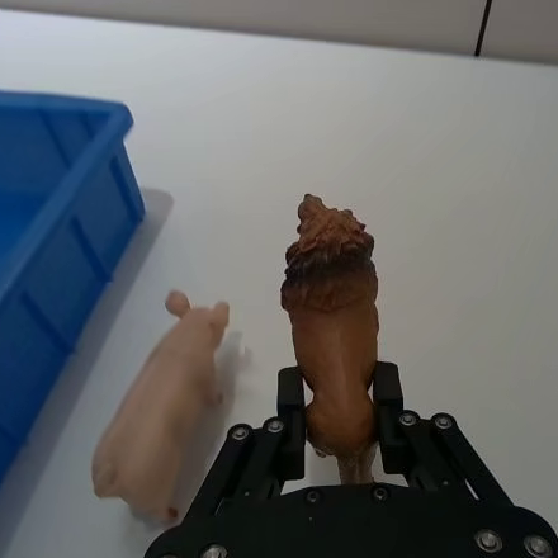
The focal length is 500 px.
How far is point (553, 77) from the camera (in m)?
0.43
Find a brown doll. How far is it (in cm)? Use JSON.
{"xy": [329, 311], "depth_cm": 16.5}
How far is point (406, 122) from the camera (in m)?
0.39
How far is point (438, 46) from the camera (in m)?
0.47
